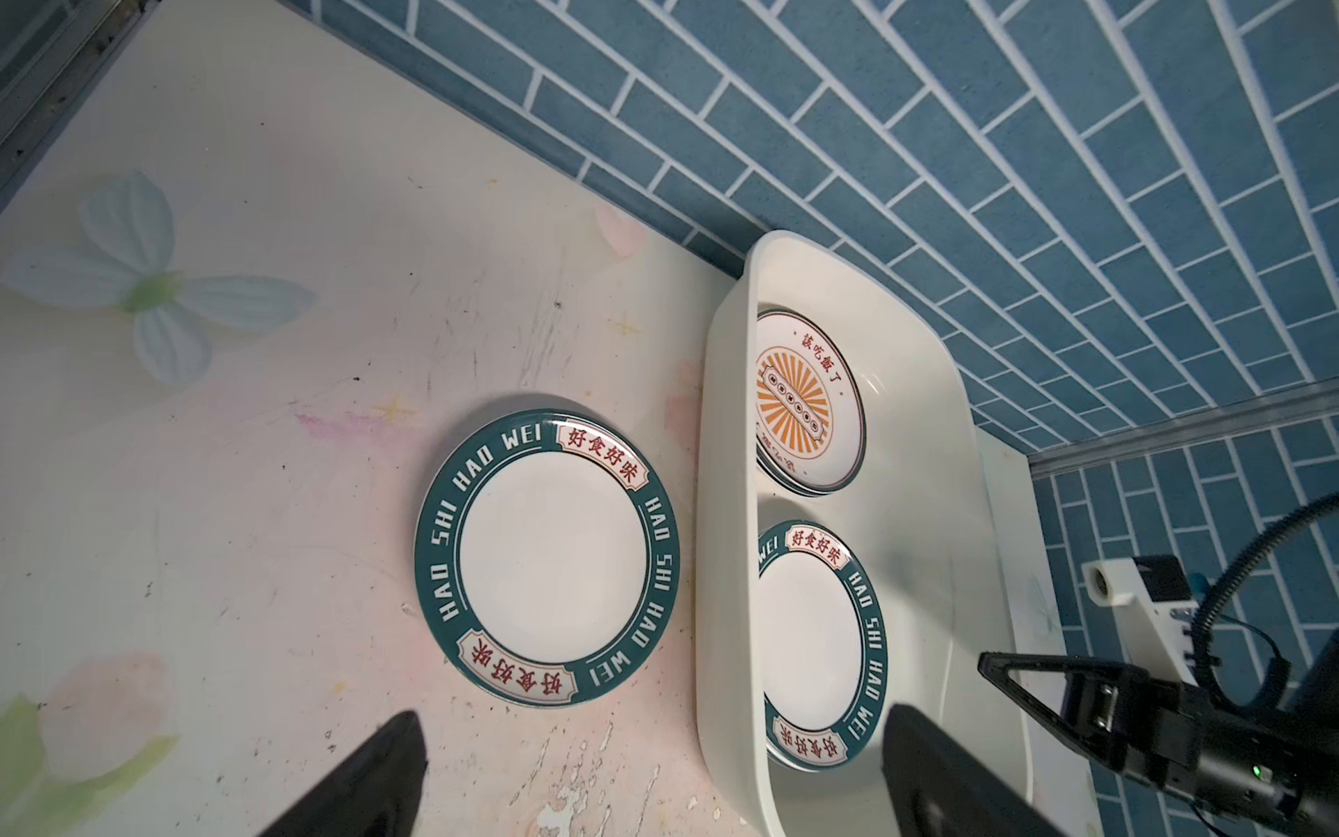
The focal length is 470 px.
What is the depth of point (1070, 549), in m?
0.785
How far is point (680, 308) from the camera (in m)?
0.451
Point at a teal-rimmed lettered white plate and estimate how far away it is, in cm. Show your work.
Location: (546, 542)
Endpoints: (415, 558), (679, 558)
Span in the image = 679 - 415 = 264 px
Physical span ≈ 17.8 cm
Depth = focal length · physical span / span in the image = 470 · 17.8 / 264 = 31.7 cm
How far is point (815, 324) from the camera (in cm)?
50.1
